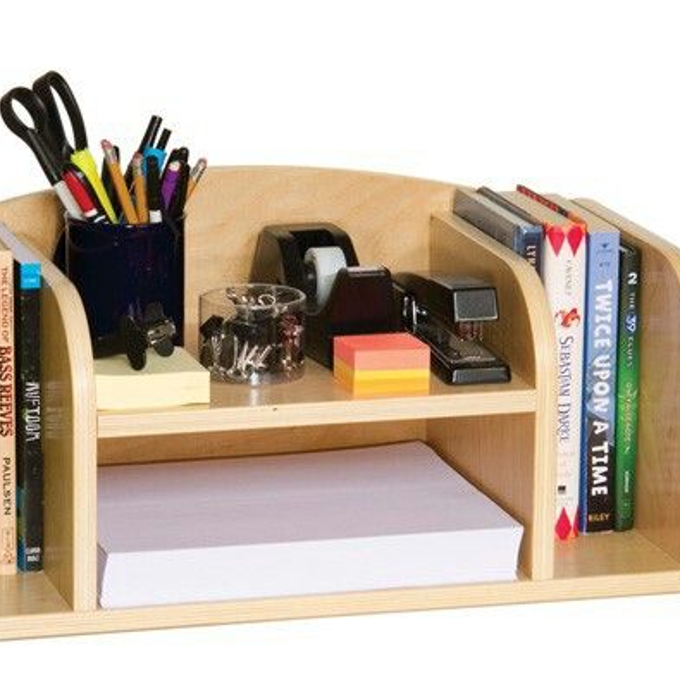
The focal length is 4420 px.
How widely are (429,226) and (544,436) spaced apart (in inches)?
18.6

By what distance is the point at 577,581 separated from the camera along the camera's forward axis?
14.3 ft

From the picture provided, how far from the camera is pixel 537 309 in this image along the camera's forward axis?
14.1ft

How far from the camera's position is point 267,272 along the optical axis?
4.60 m

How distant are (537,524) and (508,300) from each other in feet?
0.75

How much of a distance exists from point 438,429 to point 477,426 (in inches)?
7.8

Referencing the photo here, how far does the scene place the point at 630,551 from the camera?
4.48m

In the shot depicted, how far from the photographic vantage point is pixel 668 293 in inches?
173

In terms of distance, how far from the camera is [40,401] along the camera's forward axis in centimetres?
427

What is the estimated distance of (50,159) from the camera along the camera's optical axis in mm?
4432

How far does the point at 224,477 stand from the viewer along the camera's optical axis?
453 cm

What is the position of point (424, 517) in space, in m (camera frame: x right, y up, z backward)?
(0.08, -0.17, -4.36)

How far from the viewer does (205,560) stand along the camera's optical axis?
420cm

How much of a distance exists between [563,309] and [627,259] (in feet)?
0.29

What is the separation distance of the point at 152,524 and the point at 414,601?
10.5 inches

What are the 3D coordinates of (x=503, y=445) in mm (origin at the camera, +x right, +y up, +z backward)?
(163, -105, -4416)

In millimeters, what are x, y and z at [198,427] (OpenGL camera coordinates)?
(-133, -83, -4163)

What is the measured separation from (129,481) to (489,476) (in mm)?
366
